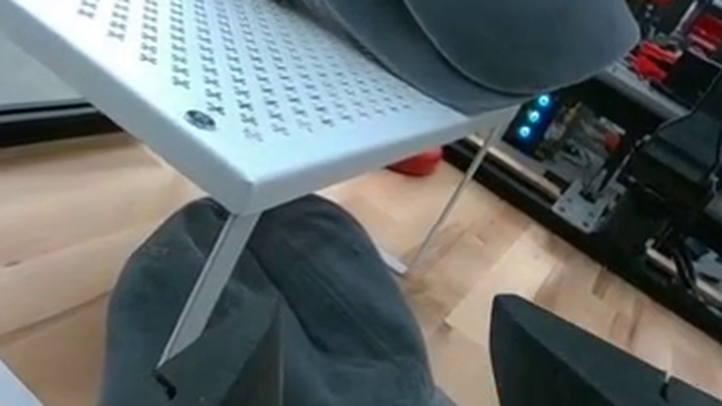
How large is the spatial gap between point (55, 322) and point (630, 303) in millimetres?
493

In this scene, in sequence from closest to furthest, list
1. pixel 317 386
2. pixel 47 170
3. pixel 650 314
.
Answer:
pixel 317 386
pixel 47 170
pixel 650 314

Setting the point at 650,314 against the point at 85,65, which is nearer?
the point at 85,65

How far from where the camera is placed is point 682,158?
651mm

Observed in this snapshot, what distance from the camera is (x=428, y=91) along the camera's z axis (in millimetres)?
306

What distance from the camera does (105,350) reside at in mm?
287

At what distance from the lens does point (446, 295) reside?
470mm

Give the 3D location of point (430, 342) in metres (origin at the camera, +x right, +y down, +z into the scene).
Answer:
(0.043, 0.087, 0.410)

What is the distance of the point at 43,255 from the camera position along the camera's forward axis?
0.320m

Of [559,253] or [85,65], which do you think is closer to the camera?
[85,65]

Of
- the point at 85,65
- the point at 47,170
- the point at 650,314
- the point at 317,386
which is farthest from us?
the point at 650,314

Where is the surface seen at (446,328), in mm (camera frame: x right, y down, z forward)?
(56, 82, 433)

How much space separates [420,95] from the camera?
30.2cm

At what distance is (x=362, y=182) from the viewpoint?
1.865 feet

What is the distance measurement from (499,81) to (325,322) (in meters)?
0.143

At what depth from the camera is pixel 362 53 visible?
1.075 ft

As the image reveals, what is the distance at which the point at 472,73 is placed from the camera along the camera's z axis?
0.318 metres

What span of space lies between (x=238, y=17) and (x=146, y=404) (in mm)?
238

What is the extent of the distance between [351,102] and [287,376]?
4.49 inches

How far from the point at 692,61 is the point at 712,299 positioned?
441mm

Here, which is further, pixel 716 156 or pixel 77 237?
pixel 716 156

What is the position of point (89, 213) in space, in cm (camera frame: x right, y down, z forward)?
(-15.4, 0.6, 36.3)
